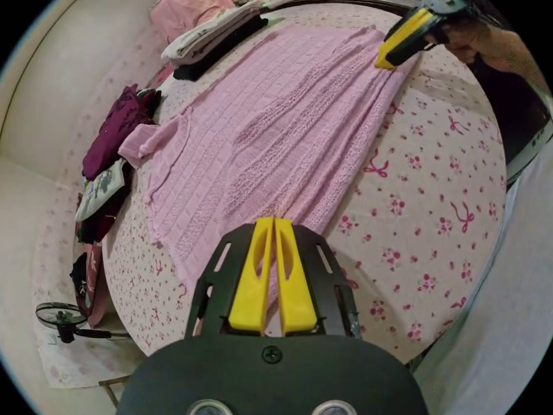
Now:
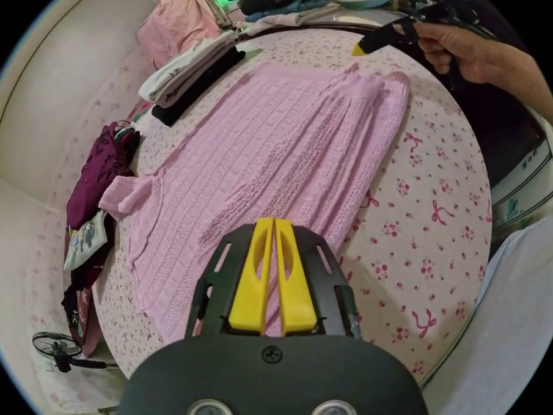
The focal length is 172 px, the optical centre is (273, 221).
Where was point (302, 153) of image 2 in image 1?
[332, 74]
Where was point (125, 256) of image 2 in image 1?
[142, 196]
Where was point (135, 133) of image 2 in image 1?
[156, 92]
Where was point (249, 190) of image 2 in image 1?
[285, 99]
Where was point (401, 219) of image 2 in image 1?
[423, 124]
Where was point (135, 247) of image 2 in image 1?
[156, 180]
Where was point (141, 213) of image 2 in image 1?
[164, 150]
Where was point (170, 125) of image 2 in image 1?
[195, 80]
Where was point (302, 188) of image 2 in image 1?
[334, 96]
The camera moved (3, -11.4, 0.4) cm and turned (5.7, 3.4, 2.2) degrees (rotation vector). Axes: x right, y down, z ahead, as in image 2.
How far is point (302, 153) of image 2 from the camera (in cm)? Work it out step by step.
In image 1: (332, 74)
Lens distortion: too large to triangulate
Estimated depth ≈ 21.6 cm
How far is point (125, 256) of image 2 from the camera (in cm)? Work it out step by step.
In image 1: (142, 196)
Lens distortion: too large to triangulate
Estimated depth ≈ 37.0 cm
